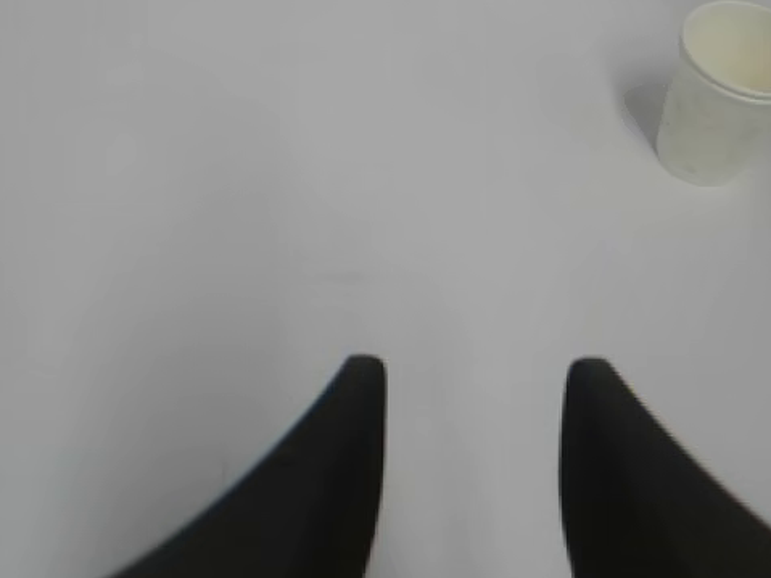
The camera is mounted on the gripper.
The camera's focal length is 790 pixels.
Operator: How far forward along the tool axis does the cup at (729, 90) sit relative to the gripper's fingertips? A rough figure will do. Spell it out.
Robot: two hundred seventy-four millimetres
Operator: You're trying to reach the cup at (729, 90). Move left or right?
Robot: right
